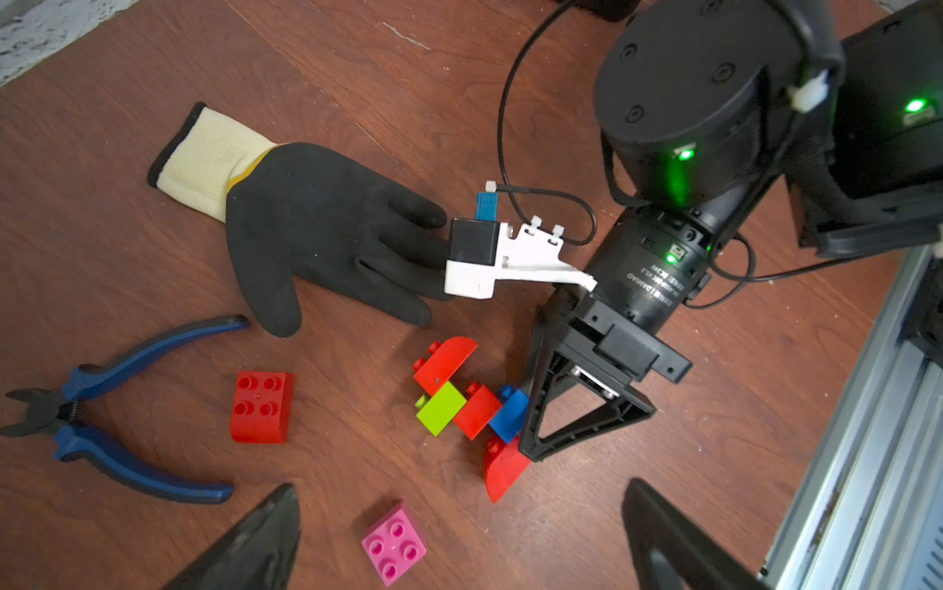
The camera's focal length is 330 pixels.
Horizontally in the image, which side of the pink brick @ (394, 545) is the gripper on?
Right.

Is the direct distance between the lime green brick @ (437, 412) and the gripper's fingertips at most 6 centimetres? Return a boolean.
False

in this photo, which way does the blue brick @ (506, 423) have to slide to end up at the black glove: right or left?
Left.

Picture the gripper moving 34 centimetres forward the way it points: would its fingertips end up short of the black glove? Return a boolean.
False

